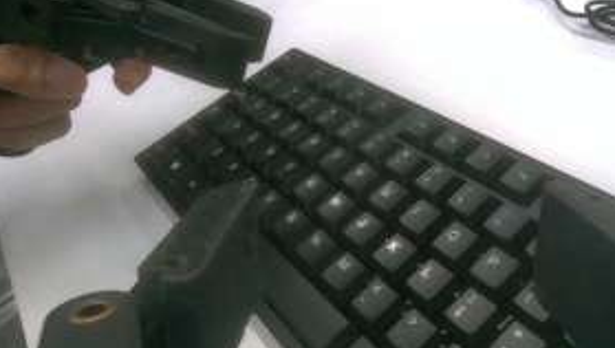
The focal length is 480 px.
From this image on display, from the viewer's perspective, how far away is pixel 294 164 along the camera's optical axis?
0.787 feet

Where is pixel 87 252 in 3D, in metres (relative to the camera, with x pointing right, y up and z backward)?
(-0.119, -0.043, -0.274)

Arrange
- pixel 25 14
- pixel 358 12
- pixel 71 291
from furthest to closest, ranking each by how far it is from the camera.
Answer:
pixel 358 12, pixel 71 291, pixel 25 14

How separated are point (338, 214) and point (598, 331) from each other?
0.137m

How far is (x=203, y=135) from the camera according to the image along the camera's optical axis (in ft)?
0.936

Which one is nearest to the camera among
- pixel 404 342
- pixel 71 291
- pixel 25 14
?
pixel 404 342

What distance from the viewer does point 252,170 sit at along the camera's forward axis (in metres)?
0.251

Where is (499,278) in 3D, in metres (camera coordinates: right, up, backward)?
(0.067, -0.037, -0.161)

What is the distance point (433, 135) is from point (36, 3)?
0.165m

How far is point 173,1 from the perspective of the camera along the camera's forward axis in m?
0.233

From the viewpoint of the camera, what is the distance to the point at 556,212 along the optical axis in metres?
0.085

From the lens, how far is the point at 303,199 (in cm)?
22.1

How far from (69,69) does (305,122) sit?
0.114 meters

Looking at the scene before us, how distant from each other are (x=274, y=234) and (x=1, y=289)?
1.286 meters

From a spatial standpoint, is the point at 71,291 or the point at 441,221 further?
the point at 71,291

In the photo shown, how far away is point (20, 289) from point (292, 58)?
0.203m

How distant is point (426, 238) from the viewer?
0.186 meters

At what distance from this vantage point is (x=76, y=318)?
67 mm

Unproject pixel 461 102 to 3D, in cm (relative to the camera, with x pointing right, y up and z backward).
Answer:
(8.8, 4.1, -26.7)

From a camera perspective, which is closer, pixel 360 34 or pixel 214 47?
pixel 214 47

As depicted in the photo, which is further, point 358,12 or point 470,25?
point 358,12

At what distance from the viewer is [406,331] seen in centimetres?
16.0

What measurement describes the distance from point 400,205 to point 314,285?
0.049m
